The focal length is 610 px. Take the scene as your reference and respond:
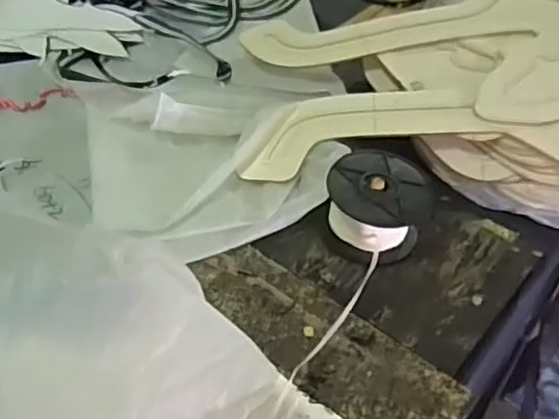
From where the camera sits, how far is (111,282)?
0.39 m

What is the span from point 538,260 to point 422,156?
0.561 ft

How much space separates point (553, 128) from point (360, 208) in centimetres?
22.9

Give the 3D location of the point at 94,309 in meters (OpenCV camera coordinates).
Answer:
(-0.118, 0.064, 0.370)

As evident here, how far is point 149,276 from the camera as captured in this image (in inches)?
15.72

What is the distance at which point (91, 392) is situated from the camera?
13.59 inches

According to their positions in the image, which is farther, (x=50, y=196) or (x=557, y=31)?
(x=557, y=31)

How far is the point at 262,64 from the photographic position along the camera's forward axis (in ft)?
2.66

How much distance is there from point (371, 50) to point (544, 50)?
17.9 centimetres

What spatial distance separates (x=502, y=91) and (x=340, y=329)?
1.051ft

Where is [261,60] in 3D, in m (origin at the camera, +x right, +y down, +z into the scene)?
(-0.029, -0.184, 0.798)

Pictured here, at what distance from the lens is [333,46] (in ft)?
2.56

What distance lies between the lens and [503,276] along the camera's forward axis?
605 millimetres

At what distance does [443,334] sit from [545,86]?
0.30m

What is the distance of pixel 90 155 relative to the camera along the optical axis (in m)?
0.65

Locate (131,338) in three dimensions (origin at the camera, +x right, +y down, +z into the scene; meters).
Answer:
(-0.095, 0.082, 0.371)

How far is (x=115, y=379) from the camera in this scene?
1.167ft

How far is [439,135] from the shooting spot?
2.265ft

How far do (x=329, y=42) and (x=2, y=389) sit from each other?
23.04 inches
